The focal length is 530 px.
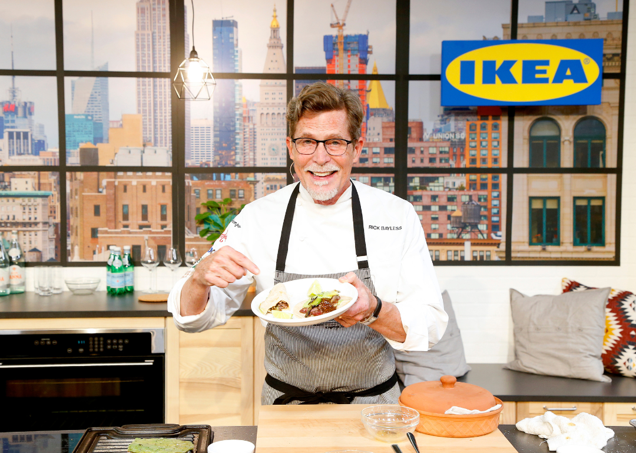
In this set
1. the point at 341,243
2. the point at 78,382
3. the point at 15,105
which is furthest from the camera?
the point at 15,105

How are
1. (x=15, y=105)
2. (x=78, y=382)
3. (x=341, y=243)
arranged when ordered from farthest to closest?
1. (x=15, y=105)
2. (x=78, y=382)
3. (x=341, y=243)

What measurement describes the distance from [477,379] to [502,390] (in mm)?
221

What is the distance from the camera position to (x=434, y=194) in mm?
3373

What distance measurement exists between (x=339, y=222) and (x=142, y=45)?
2.16 metres

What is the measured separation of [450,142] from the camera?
11.0ft

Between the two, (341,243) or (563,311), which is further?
(563,311)

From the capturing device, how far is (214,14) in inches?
130

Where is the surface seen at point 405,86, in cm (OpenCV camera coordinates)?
(55, -88, 335)

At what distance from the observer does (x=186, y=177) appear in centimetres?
335

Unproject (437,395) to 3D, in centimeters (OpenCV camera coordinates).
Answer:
(29, 41, 130)

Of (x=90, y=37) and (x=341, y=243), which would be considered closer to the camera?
(x=341, y=243)

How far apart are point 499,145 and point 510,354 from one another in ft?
4.32

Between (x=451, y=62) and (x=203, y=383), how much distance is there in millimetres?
2339

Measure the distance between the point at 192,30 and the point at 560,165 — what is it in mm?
2434

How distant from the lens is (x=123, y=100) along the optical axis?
331cm

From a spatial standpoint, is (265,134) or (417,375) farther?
(265,134)

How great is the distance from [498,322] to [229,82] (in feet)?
7.43

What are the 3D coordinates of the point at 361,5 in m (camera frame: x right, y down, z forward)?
(0.27, -1.39, 3.34)

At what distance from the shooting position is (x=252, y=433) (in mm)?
1370

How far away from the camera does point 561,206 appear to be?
337 centimetres

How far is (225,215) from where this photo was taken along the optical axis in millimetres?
3129

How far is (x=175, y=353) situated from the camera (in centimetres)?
277
